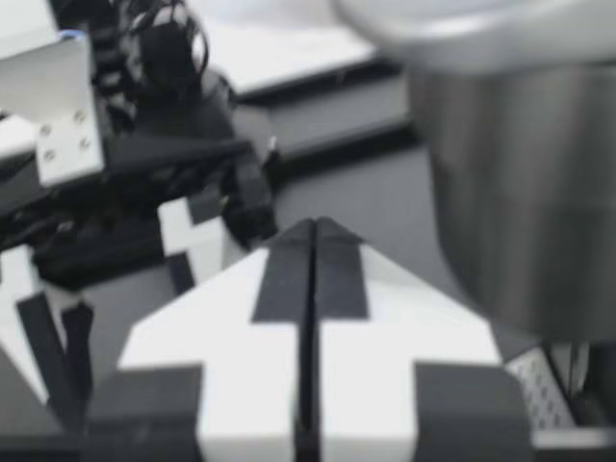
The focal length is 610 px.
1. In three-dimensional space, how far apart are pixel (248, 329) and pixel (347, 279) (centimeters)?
Approximately 1.9cm.
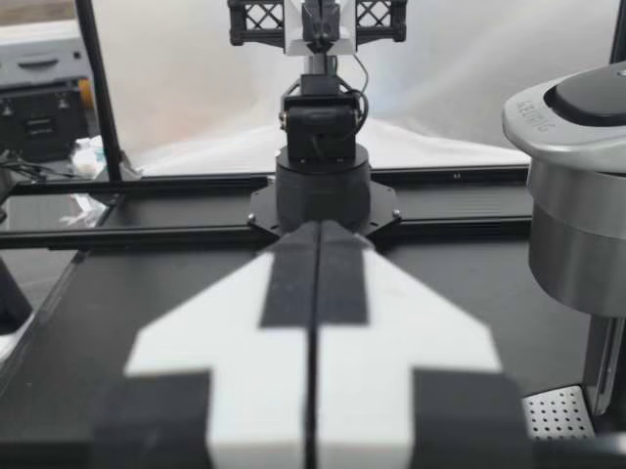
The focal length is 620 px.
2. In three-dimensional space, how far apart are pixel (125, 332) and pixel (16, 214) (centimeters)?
Approximately 39.3cm.
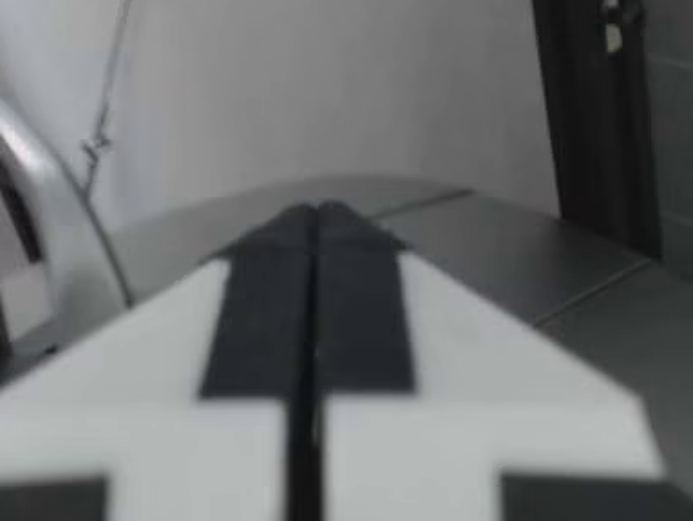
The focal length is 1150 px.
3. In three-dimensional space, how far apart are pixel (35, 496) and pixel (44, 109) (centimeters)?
Approximately 66.0cm.
